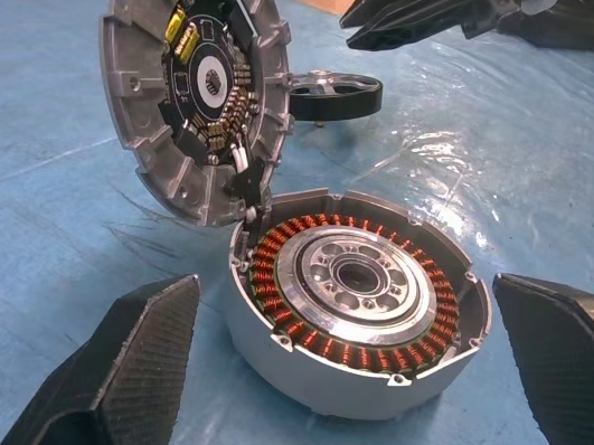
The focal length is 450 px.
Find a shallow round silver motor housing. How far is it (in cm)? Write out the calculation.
Pixel: (358, 308)
Opposite edges: (234, 233), (459, 371)
Size in pixels = √((459 - 234)² + (371 - 233)²) = 264 px
Actual size ≈ 8.3 cm
Depth = focal length · actual size / size in pixels = 450 · 8.3 / 264 = 14.1 cm
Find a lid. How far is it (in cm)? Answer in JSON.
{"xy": [194, 66], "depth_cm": 12.7}
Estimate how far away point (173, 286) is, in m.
0.090
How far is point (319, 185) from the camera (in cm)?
25.2
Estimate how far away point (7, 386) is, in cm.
12.8
